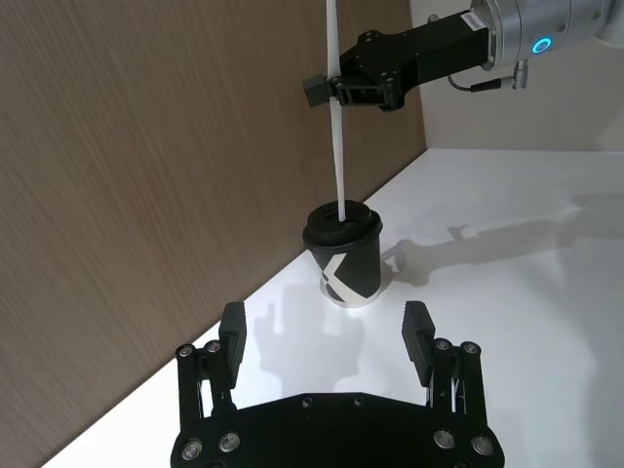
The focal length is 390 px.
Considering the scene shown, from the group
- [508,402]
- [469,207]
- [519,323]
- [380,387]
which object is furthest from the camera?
[469,207]

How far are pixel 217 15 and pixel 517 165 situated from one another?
1.786ft

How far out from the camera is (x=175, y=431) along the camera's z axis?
14.45 inches

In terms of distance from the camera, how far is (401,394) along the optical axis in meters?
0.342

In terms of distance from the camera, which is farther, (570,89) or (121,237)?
(570,89)

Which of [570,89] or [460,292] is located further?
[570,89]

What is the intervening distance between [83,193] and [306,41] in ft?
1.170

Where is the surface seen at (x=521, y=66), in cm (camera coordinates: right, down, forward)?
(17.4, -14.1, 31.5)

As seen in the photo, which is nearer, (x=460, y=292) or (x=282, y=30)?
(x=460, y=292)

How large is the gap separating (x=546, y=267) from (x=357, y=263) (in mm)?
220

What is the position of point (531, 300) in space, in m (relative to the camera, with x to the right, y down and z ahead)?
(0.232, 0.068, 0.400)

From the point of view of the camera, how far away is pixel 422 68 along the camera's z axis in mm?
293

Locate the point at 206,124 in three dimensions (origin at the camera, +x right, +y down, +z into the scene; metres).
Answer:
(-0.120, -0.128, 0.440)

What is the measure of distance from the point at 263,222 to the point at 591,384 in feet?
1.290

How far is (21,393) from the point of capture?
13.69 inches

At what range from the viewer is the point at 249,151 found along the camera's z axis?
19.38 inches

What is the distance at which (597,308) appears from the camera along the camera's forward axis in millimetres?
370

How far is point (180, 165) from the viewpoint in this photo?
426mm

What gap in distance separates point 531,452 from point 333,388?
166mm

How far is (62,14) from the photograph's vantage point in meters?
0.323

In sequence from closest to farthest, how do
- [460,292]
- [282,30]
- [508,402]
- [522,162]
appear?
[508,402] < [460,292] < [282,30] < [522,162]

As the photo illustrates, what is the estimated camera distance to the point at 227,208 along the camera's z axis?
1.583ft

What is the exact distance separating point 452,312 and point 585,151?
18.28 inches
